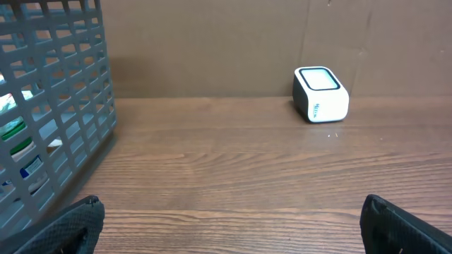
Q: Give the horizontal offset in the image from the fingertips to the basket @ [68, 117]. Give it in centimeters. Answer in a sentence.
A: The left/right displacement of the basket @ [68, 117] relative to the tool tip is 20 cm to the left.
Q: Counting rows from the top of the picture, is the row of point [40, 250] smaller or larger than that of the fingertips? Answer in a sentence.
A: The row number is larger for point [40, 250].
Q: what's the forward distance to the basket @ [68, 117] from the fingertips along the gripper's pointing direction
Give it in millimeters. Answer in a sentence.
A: The approach-axis offset between the TCP and the basket @ [68, 117] is 192 mm.
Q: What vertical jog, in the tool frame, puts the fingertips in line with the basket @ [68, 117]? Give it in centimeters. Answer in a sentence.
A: The up/down offset of the basket @ [68, 117] from the tool axis, in the gripper's frame, is 4 cm down.
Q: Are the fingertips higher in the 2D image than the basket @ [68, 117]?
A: No.
